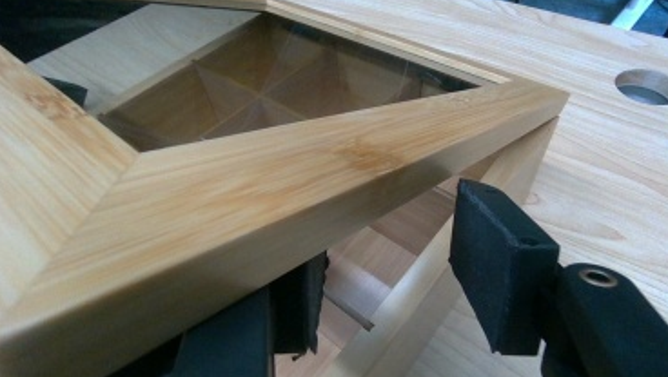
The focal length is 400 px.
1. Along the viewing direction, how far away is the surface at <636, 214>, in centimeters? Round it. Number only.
24
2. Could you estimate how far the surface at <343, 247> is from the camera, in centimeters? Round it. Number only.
24
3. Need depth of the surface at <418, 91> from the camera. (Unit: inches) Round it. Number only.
10
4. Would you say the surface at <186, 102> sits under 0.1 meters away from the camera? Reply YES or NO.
NO
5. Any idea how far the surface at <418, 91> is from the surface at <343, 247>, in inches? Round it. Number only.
4
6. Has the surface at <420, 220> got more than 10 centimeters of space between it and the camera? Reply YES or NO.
YES
